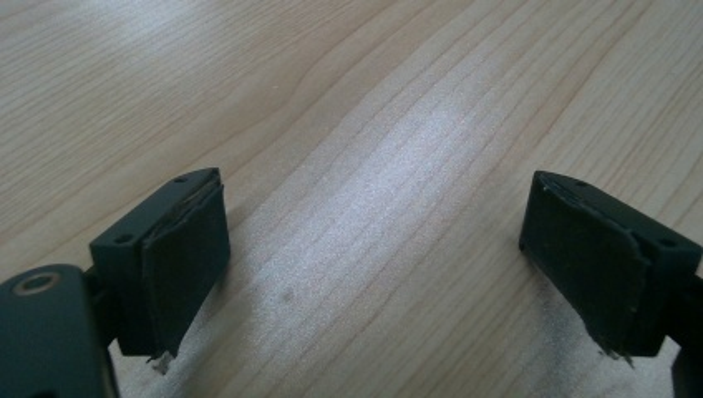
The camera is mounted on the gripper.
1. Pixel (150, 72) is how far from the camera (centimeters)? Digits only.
13
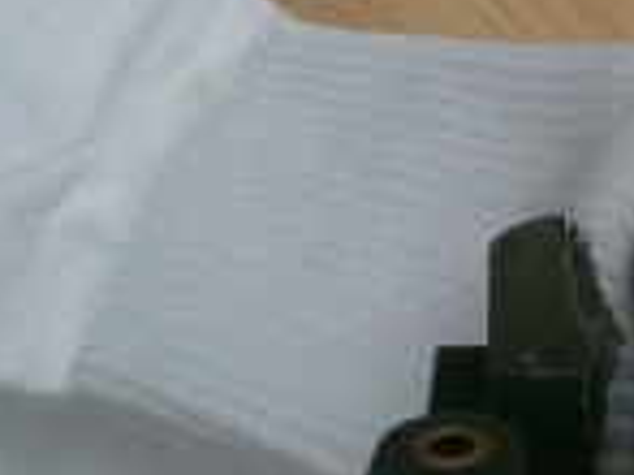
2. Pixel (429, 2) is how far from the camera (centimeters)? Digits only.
25
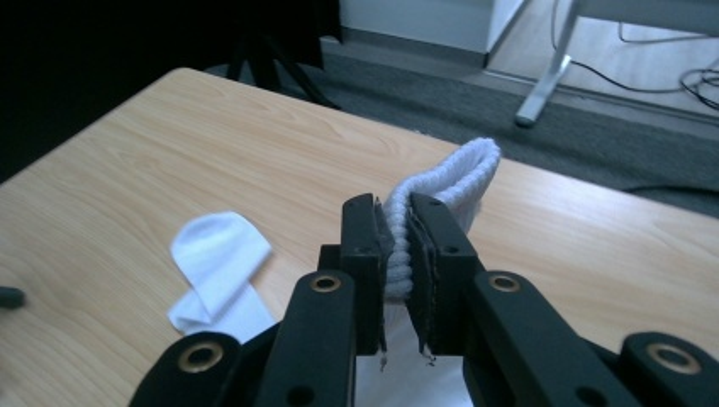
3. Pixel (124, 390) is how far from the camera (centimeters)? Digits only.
31
